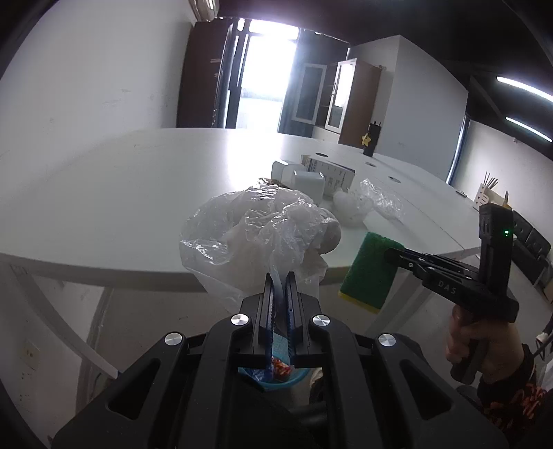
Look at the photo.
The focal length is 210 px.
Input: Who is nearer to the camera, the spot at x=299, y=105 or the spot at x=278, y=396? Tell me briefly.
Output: The spot at x=278, y=396 is nearer.
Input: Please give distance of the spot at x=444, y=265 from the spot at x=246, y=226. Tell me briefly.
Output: approx 247 millimeters
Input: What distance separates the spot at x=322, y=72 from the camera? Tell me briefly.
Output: That's 2613 millimeters.
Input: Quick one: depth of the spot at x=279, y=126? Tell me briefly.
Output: Somewhere near 3273 millimeters.
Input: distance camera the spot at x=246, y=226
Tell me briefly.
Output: Around 137 millimeters.
